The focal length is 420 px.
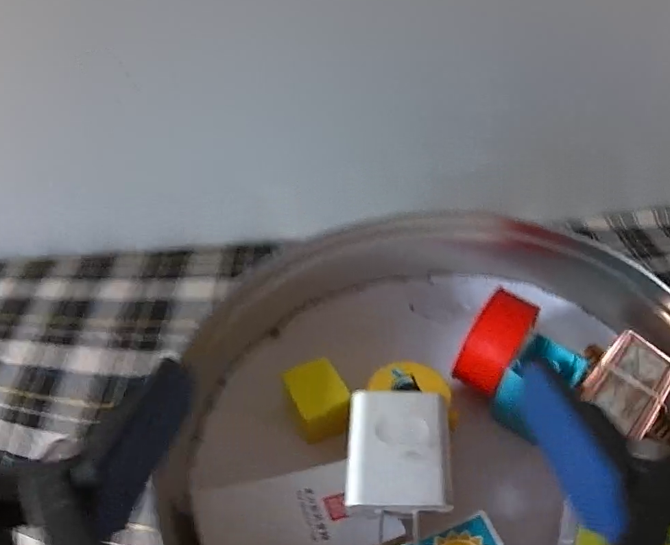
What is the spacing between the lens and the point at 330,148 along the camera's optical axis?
29.5cm

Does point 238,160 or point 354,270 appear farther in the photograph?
point 238,160

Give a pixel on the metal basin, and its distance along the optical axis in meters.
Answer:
[257,298], 0.210 meters

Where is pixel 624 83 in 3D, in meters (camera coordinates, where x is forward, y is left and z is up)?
(0.261, -0.240, 0.153)

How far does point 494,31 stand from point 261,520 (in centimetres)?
31.2

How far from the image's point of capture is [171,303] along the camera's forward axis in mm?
286

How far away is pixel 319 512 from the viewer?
5.58 inches

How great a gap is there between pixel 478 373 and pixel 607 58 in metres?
0.27

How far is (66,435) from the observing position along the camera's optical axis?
19.9cm

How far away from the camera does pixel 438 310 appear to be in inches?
10.25

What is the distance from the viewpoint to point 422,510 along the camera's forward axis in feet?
0.42

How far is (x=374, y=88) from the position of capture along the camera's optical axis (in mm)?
268

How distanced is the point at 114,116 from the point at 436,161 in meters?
0.25

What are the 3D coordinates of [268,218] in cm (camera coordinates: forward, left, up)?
(32.8, 5.3, 4.2)

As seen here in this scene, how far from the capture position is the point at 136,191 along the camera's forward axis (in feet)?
1.00

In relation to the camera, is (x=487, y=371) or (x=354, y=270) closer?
(x=487, y=371)

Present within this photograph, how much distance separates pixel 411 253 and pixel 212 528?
7.38 inches

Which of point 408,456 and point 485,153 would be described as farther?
point 485,153
